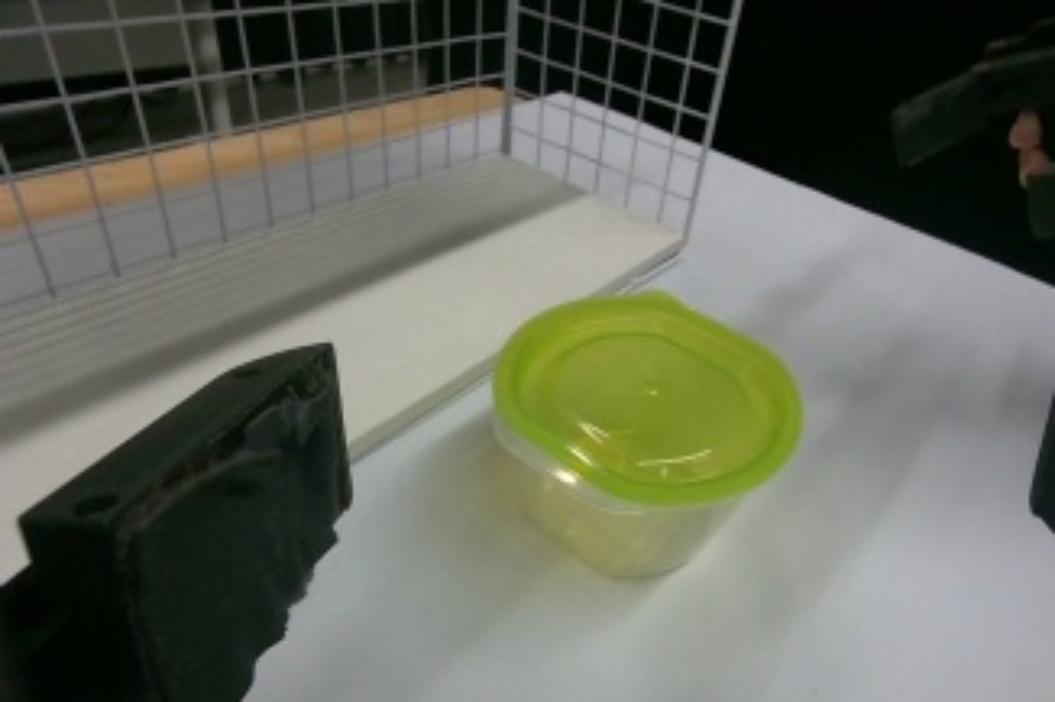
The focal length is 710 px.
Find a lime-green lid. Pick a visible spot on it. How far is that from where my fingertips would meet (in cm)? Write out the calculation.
Where the fingertips would meet: pixel (684, 396), depth: about 11.4 cm
Lime-green lid: pixel (652, 399), depth: about 24.5 cm
Forward = object depth - fingertip depth = 24.5 - 11.4 = 13.1 cm
Right of the fingertips: about 0.0 cm
Down from the fingertips: about 1.0 cm
Straight-line distance = sqrt(forward^2 + right^2 + down^2) = sqrt(13.1^2 + 0.0^2 + 1.0^2) = 13.1 cm
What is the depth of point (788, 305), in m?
0.420
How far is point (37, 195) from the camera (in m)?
0.378
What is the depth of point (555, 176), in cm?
48.0
